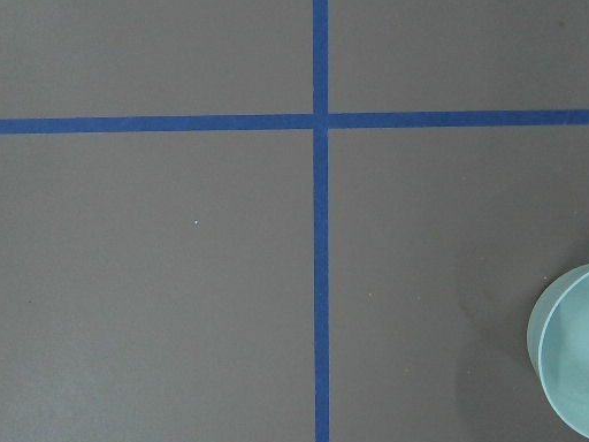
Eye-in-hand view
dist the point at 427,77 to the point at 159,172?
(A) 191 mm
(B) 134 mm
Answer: A
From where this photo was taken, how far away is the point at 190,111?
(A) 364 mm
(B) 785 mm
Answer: A
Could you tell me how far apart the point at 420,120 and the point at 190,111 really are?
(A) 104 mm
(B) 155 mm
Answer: B
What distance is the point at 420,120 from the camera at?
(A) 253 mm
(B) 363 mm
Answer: B
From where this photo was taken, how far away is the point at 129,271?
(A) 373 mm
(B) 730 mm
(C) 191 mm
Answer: A
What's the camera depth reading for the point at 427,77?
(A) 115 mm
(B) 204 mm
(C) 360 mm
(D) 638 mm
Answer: C
